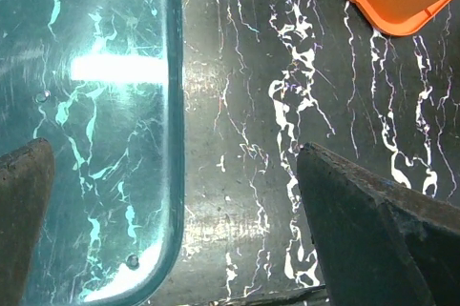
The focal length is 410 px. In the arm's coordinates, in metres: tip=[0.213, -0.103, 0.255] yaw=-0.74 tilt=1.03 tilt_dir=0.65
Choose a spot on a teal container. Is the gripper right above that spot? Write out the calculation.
Teal container: at (34, 17)
Going straight down, the gripper lands at: (113, 149)
Offset right in the picture ≈ -0.061 m
Offset up in the picture ≈ 0.103 m
Picture right, in the arm's axes = (cos(yaw), sin(yaw)) = (cos(-0.74), sin(-0.74)) = (0.738, -0.674)
Picture up, in the arm's axes = (-sin(yaw), cos(yaw)) = (0.674, 0.738)
Move = offset right * picture right + offset up * picture up = -0.061 * (0.738, -0.674) + 0.103 * (0.674, 0.738) = (0.024, 0.117) m
Target = tip + move = (0.213, -0.103) + (0.024, 0.117) = (0.237, 0.014) m
Distance to move = sqrt(0.024^2 + 0.117^2) = 0.119 m
Lined up (within 0.02 m)? 0.119 >= 0.02, so no
